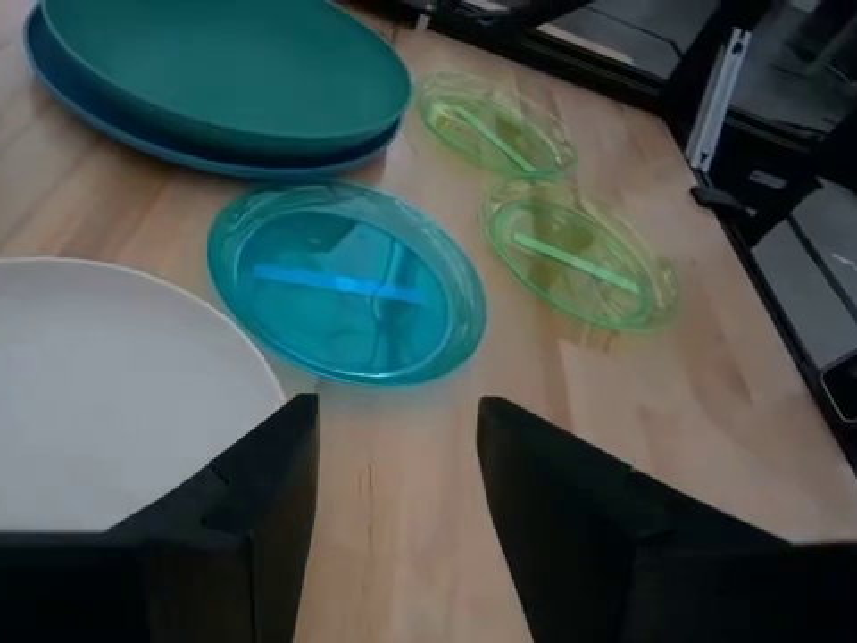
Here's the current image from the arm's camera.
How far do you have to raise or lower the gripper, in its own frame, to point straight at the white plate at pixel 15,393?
45 millimetres down

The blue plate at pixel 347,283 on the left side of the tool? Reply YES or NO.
YES

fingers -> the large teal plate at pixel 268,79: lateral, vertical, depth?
77 millimetres left; 83 millimetres up; 386 millimetres forward

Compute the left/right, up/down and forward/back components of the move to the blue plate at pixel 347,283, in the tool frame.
15 millimetres left; 33 millimetres down; 220 millimetres forward

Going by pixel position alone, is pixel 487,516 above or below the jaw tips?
below

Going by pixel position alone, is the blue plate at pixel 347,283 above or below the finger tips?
above

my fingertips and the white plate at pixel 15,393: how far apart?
181 millimetres

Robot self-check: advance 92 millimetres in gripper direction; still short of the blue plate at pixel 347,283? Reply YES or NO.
YES

